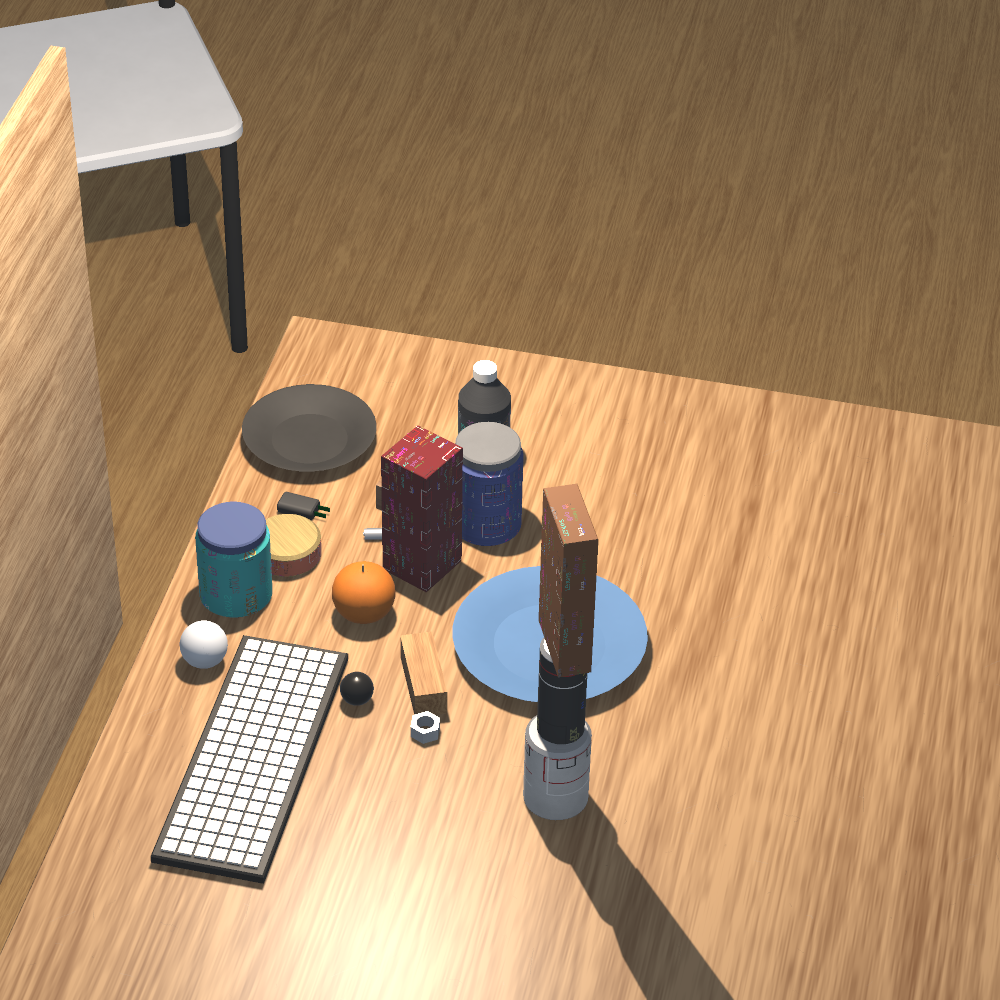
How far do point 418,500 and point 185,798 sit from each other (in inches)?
18.18

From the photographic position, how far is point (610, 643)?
3.418m

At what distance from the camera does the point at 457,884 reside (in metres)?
3.142

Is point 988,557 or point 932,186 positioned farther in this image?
point 932,186

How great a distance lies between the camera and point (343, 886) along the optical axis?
123.51 inches

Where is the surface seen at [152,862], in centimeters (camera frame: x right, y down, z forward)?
(-38.5, 40.1, 315.5)

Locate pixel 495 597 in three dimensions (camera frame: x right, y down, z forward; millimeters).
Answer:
(-5, 118, 3462)

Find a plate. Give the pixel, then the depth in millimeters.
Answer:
(514, 635), 3428 millimeters

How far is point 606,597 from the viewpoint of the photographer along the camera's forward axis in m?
3.463

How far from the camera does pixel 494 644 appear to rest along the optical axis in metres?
3.416

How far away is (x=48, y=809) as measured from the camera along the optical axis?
4.103 metres

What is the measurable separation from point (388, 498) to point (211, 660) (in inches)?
11.41

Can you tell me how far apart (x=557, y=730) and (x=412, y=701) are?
26.4 centimetres

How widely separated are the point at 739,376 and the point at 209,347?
909mm

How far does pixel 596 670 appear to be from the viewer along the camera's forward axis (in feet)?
11.102

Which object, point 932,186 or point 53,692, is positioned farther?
point 932,186

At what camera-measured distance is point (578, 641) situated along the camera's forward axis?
3010mm

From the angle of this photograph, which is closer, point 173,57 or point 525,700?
point 525,700

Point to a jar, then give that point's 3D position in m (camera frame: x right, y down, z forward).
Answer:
[491,483], at (-0.010, -0.020, 3.473)
